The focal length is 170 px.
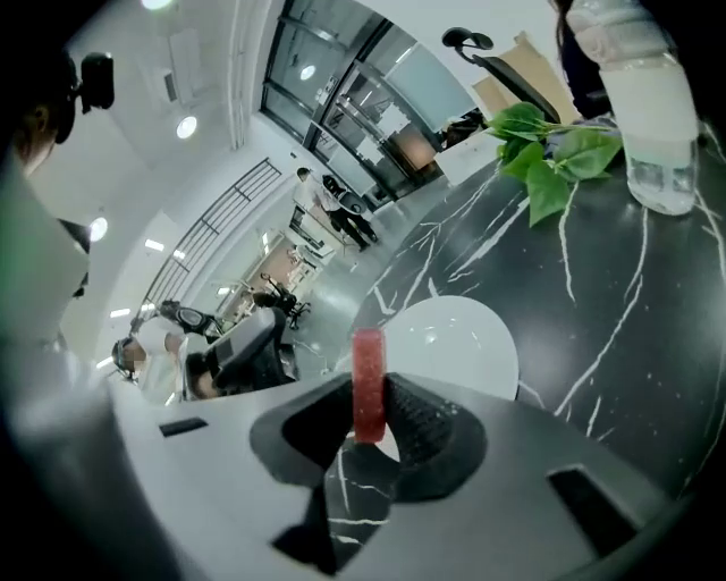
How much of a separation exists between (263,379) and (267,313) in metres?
0.067

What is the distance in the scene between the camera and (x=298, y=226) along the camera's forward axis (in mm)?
4268

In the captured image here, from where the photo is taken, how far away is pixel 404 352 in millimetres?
178

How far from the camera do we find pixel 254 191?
3.848 m

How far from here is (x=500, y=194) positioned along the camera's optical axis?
21.4cm

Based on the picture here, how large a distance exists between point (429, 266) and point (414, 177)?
380.1cm

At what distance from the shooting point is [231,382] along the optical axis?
132 mm

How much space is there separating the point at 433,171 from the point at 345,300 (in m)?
2.938

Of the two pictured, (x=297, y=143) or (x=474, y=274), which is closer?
(x=474, y=274)

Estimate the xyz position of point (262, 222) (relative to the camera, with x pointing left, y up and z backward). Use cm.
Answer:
(289.3, 180.5, -408.8)

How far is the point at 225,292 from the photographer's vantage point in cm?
378.7

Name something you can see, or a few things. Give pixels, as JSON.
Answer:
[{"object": "counter", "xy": [635, 296]}, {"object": "bottle", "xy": [647, 102]}]

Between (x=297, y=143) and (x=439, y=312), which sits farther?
(x=297, y=143)

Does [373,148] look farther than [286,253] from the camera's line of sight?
No

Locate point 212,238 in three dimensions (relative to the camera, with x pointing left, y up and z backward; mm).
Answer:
(4067, 1310, -3479)

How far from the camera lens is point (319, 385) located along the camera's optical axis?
0.263 feet

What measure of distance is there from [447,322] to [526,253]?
111 mm

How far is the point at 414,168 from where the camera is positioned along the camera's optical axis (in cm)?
297.8
